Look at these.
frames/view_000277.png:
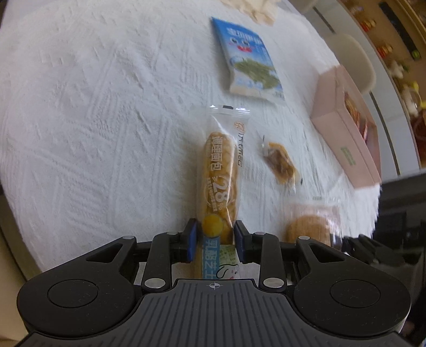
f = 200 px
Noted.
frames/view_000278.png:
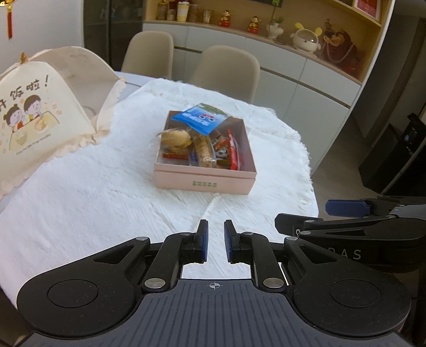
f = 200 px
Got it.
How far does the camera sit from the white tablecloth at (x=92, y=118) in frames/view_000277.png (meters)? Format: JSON {"estimate_m": 0.14}
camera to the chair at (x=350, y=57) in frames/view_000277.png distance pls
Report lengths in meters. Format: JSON {"estimate_m": 0.75}
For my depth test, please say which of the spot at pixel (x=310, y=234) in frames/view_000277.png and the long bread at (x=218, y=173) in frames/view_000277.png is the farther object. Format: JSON {"estimate": "spot at pixel (x=310, y=234) in frames/view_000277.png"}
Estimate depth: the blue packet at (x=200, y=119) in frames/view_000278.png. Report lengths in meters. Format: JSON {"estimate_m": 0.43}
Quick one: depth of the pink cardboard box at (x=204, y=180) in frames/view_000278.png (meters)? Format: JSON {"estimate_m": 0.39}
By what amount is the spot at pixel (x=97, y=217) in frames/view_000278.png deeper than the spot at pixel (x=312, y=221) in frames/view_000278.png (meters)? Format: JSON {"estimate_m": 0.20}
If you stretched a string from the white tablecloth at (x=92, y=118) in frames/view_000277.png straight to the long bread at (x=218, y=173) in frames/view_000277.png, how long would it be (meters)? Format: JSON {"estimate_m": 0.11}
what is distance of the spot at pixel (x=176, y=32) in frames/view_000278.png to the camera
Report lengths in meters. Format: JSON {"estimate_m": 1.19}
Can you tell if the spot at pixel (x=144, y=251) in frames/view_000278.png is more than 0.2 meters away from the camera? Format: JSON {"estimate": false}
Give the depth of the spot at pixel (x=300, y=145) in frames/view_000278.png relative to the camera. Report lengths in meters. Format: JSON {"estimate_m": 0.59}
